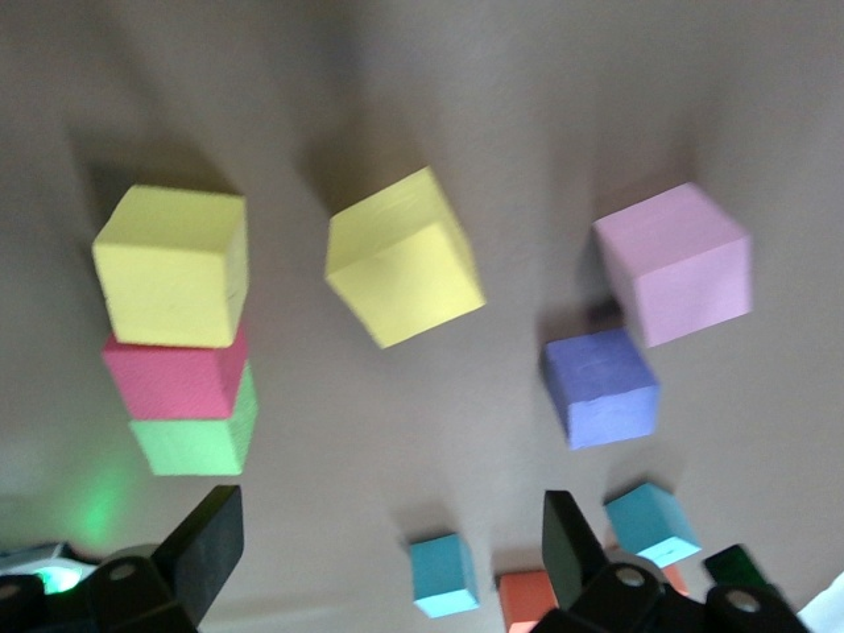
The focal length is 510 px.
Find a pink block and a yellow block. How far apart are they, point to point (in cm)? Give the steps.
Pink block: at (675, 253), depth ≈ 27.2 cm
Yellow block: at (400, 264), depth ≈ 25.3 cm
Offset in the image plane ≈ 14.6 cm
Depth offset = 27.2 - 25.3 = 1.9 cm
Straight-line distance = sqrt(offset in the image plane^2 + depth offset^2) = sqrt(14.6^2 + 1.9^2) = 14.7 cm
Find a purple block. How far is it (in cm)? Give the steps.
Position in the image: (602, 385)
Opposite edges: (592, 335), (613, 441)
Apparent size = sqrt((613 - 592)^2 + (441 - 335)^2) = 108 px
Actual size ≈ 7.8 cm
Depth = focal length * actual size / apparent size = 510 * 7.8 / 108 = 36.8 cm
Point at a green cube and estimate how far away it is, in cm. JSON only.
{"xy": [180, 447], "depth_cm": 33.0}
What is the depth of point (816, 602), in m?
0.860
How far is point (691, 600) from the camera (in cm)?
10.4
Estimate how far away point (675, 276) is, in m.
0.272
